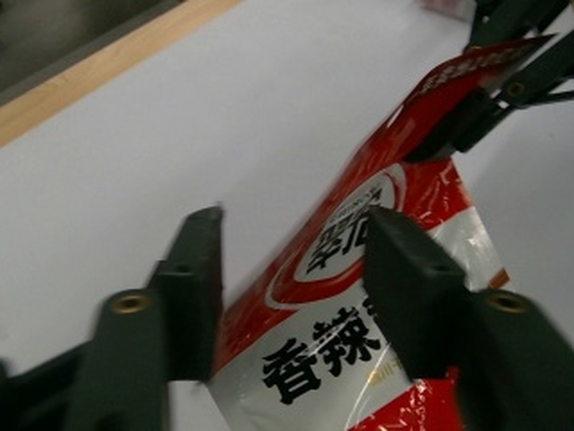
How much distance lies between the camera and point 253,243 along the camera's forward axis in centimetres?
27.3

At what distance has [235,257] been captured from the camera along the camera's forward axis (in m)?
0.267

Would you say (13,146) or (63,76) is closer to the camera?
(13,146)

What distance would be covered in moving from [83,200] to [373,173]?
23.4 cm

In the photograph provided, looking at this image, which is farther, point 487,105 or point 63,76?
point 63,76

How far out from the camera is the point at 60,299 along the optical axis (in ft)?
0.815

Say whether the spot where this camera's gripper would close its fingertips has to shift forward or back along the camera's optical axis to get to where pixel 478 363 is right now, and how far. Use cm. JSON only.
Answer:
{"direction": "back", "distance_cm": 4.7}

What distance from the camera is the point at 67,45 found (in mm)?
1462

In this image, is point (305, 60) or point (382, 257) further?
point (305, 60)

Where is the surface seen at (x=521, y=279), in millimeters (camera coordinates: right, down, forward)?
(147, 40, 258)

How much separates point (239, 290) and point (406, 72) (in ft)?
0.864

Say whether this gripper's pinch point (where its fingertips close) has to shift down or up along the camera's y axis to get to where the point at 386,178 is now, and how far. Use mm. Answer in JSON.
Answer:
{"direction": "up", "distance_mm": 23}

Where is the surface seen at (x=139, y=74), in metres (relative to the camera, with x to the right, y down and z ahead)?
(-0.149, -0.142, 0.381)

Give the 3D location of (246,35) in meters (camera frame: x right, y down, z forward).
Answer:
(-0.044, -0.194, 0.415)

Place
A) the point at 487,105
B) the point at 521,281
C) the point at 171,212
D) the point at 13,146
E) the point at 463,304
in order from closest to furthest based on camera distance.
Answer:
the point at 463,304, the point at 487,105, the point at 521,281, the point at 171,212, the point at 13,146

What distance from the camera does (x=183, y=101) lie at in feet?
1.172

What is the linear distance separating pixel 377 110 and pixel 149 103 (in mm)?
208

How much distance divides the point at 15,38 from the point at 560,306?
1943mm

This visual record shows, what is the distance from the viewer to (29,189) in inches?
11.83

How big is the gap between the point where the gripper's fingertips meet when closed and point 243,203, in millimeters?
182

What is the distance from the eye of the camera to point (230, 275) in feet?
0.850

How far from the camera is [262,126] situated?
33.8 cm

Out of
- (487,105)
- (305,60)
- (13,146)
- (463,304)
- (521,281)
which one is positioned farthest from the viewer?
(305,60)

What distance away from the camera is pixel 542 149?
12.59 inches

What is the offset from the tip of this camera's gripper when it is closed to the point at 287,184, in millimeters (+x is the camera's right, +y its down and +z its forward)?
(0, -32, 188)

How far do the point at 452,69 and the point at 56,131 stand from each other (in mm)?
332

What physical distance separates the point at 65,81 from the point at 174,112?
0.161 metres
